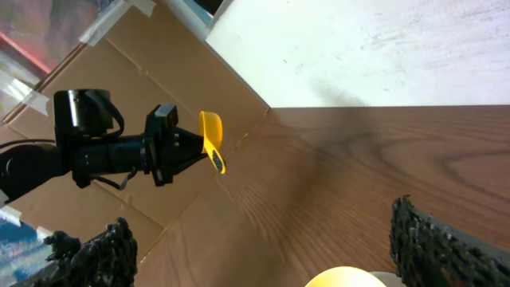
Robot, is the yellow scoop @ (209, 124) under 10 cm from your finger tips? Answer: Nope.
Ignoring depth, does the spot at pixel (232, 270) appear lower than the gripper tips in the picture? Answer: Yep.
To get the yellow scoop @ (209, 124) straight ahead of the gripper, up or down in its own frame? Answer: Down.
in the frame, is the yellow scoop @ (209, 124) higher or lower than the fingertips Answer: Higher.
